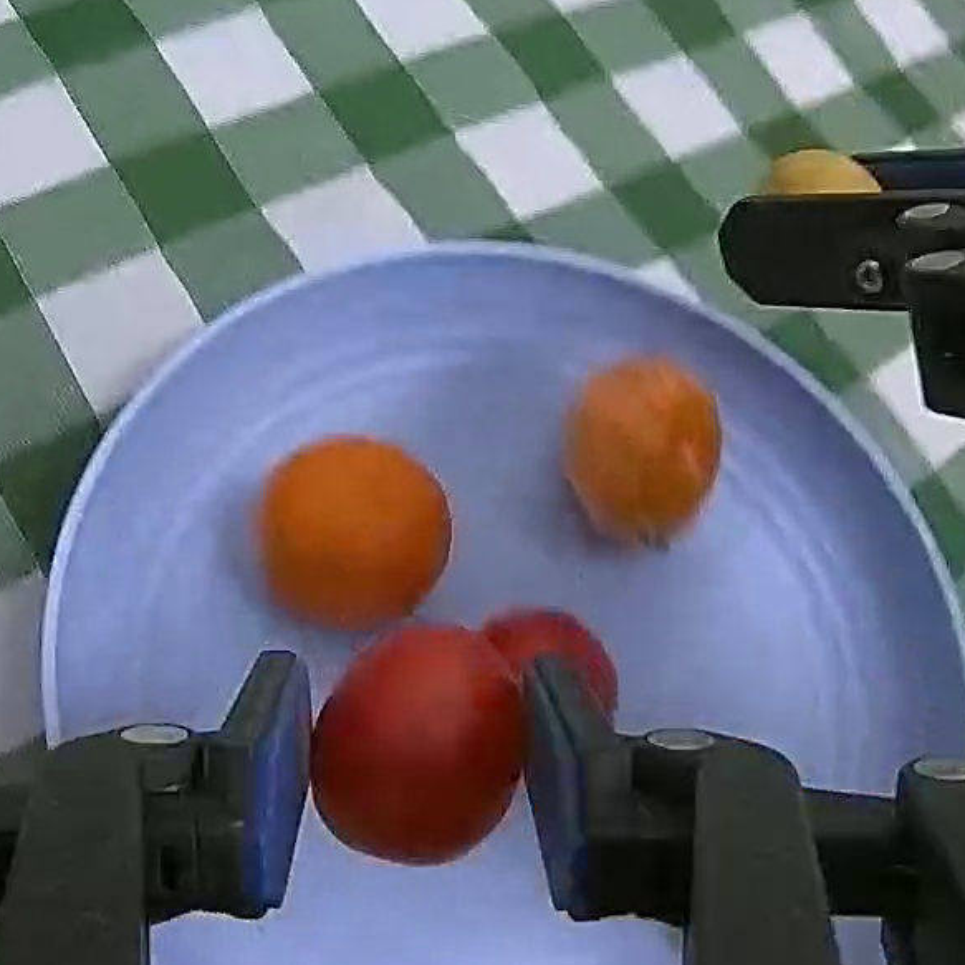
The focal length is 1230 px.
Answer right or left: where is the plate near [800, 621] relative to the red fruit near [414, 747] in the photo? Right
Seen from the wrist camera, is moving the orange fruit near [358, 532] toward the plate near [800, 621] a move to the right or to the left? Right
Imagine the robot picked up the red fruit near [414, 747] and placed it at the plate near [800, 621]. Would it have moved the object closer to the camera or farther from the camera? Farther
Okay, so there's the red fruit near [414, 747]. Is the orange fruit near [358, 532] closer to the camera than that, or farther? Farther
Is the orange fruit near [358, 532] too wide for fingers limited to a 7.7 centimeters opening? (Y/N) N
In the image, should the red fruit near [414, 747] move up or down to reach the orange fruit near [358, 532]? Up
